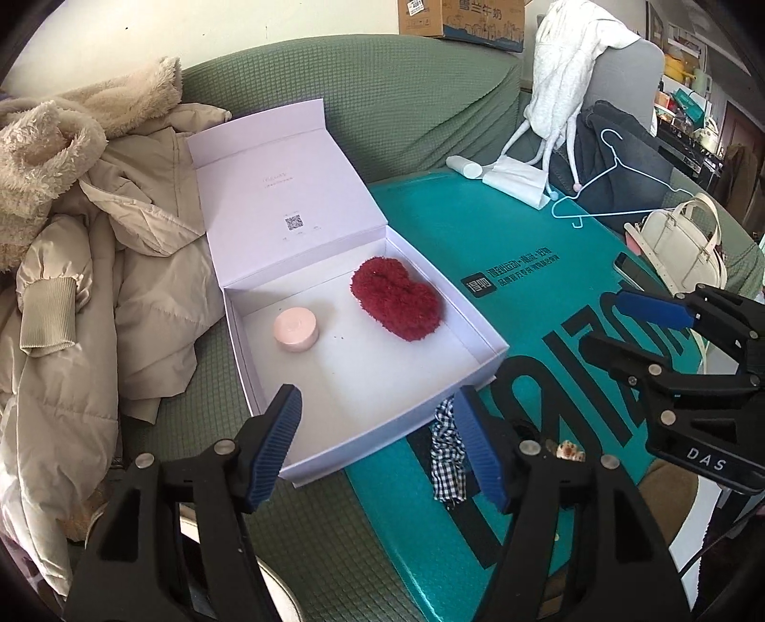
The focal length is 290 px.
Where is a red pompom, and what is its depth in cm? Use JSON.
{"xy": [407, 307], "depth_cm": 28.9}
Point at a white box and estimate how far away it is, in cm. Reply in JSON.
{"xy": [272, 167], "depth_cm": 37.3}
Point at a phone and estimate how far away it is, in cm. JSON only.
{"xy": [622, 266], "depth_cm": 38.6}
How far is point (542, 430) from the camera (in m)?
0.25
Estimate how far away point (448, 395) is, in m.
0.24
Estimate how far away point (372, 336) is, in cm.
32.4
